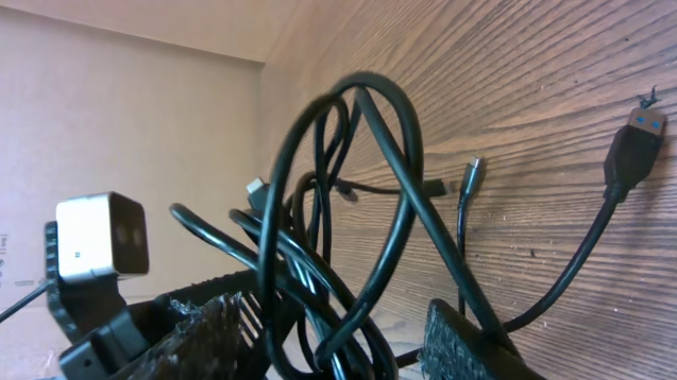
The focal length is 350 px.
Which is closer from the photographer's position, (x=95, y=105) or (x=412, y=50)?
(x=412, y=50)

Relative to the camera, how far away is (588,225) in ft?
0.62

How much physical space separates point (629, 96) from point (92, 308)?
287mm

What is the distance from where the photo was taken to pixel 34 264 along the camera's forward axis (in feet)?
2.37

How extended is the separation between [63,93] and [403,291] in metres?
0.89

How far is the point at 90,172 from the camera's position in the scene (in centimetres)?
78.8

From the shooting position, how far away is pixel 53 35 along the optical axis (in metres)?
0.79

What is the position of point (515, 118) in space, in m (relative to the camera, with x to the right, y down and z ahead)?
(0.119, -0.048, 0.232)

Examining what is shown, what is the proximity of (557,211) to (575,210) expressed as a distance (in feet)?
0.03

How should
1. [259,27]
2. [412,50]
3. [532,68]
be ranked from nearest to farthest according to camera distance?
[532,68], [412,50], [259,27]

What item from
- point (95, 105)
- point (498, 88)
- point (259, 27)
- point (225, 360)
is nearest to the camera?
point (225, 360)

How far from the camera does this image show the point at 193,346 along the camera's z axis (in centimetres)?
6.6

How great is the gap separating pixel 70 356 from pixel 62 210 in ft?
0.23

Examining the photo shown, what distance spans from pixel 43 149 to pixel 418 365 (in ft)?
2.92

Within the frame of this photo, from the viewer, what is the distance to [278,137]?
780 mm

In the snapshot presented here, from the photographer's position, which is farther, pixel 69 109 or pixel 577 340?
pixel 69 109

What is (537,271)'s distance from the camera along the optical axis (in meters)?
0.22

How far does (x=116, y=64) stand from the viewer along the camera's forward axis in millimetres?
834

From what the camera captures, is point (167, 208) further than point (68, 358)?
Yes

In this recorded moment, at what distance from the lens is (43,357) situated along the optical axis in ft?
2.22

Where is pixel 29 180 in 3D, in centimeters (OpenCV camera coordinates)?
(-67.3, -2.0, 73.9)

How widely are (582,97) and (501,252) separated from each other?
0.359 ft

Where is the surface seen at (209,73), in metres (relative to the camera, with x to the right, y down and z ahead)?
(-0.348, -0.315, 0.927)
